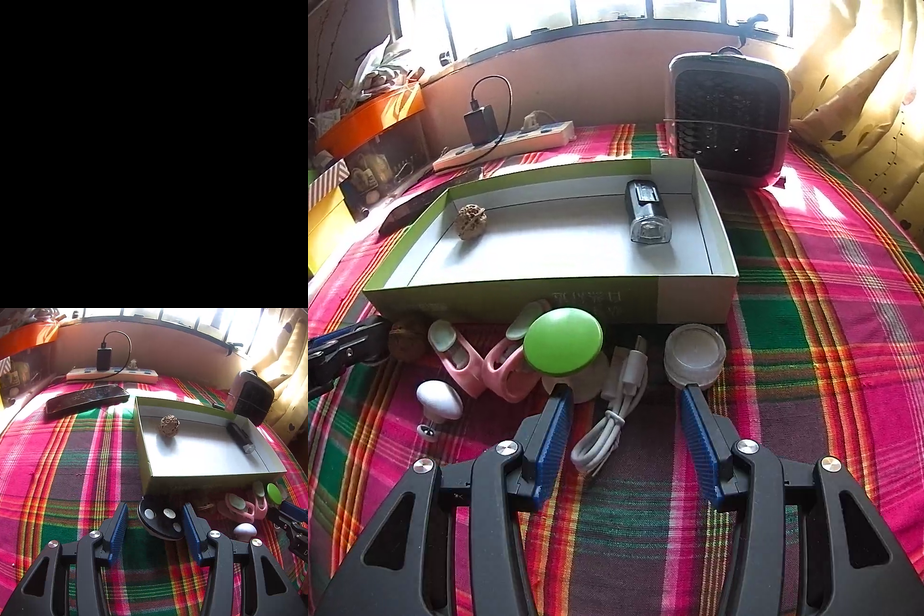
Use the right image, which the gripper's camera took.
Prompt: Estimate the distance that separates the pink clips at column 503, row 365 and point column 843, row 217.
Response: Approx. 31.2 cm.

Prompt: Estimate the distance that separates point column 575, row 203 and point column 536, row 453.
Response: Approx. 21.4 cm.

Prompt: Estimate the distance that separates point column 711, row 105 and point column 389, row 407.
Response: Approx. 32.9 cm.

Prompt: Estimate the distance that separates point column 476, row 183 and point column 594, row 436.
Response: Approx. 24.7 cm.

